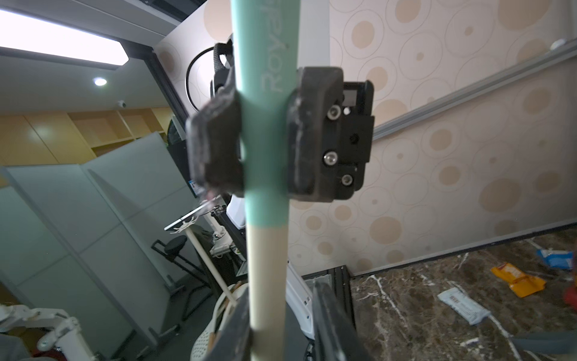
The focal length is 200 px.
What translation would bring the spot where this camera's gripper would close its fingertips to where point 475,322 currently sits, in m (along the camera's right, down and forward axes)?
(0.426, 0.251, 0.361)

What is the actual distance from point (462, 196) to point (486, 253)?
0.520 ft

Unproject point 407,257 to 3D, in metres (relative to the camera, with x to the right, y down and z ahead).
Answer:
(0.432, 0.264, 0.726)

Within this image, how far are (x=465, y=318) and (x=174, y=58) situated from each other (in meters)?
1.029

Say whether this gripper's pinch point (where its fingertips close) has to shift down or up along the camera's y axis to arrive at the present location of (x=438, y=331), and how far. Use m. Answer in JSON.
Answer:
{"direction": "down", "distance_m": 0.284}

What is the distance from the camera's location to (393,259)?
738 mm

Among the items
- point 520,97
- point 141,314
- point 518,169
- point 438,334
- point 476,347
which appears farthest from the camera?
point 141,314

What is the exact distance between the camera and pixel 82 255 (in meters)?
1.809

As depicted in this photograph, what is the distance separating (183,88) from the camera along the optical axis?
0.662m

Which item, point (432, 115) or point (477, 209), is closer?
point (432, 115)

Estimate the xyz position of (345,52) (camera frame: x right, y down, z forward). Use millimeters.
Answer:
(158, -324, 555)

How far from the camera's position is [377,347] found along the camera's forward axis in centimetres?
50.5

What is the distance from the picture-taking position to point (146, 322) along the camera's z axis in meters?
2.092

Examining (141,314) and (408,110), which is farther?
(141,314)

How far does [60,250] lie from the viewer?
172.0cm

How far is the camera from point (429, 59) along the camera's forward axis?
52.7cm

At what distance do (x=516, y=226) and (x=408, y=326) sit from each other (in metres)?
0.470

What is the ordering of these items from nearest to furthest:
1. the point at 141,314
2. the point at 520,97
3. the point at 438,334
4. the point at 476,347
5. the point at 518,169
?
1. the point at 476,347
2. the point at 438,334
3. the point at 520,97
4. the point at 518,169
5. the point at 141,314

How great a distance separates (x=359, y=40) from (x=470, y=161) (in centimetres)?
45.6

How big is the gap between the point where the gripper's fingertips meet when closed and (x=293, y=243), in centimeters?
72.4

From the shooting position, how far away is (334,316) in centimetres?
7.2

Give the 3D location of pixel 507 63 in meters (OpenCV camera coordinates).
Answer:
(0.549, -0.270, 0.503)

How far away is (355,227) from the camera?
0.723m

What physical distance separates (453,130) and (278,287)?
0.707m

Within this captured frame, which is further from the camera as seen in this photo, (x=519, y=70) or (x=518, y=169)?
(x=518, y=169)

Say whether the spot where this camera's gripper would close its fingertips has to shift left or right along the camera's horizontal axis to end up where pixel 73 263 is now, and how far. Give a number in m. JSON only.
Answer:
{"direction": "left", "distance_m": 1.871}

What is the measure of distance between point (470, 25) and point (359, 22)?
0.859ft
